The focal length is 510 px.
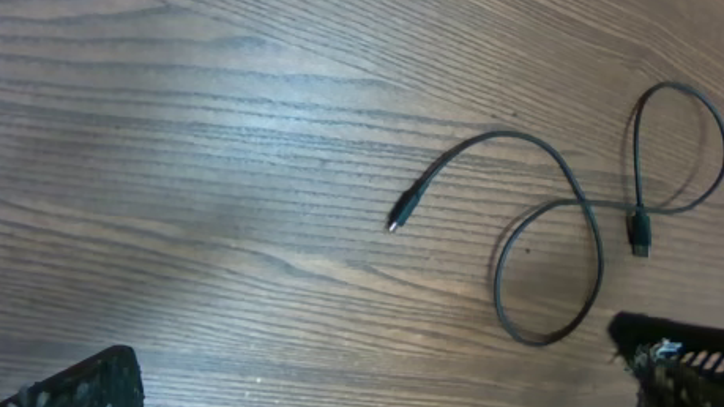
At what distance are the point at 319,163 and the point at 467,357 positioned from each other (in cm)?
18.4

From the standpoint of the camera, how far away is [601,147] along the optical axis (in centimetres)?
40.4

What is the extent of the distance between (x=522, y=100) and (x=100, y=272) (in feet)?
0.981

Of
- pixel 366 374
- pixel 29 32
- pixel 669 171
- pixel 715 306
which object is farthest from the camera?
pixel 715 306

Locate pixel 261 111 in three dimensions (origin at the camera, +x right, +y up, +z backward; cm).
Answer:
(-6.0, 5.5, -31.1)

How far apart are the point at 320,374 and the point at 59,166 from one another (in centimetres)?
19.8

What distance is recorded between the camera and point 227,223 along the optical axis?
12.28 inches

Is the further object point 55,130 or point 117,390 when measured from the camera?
point 55,130

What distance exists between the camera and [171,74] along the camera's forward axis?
29.3 centimetres

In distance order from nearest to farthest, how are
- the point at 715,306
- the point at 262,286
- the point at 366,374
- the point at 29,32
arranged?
the point at 29,32, the point at 262,286, the point at 366,374, the point at 715,306

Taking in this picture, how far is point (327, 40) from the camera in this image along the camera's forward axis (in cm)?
32.0

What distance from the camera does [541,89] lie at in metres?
0.378

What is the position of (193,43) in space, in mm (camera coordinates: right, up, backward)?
(-95, 91, -295)

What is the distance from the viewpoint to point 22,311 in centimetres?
28.2

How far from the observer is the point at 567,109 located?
0.388m

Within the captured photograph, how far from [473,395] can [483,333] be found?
0.048m

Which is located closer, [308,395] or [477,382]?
[308,395]

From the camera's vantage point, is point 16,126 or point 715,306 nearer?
point 16,126

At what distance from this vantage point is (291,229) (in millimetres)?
325

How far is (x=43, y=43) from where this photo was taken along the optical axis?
272 mm

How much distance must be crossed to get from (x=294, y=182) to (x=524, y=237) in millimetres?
183

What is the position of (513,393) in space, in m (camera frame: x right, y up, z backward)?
(0.120, -0.151, -0.399)

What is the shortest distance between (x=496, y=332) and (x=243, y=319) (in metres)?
0.189
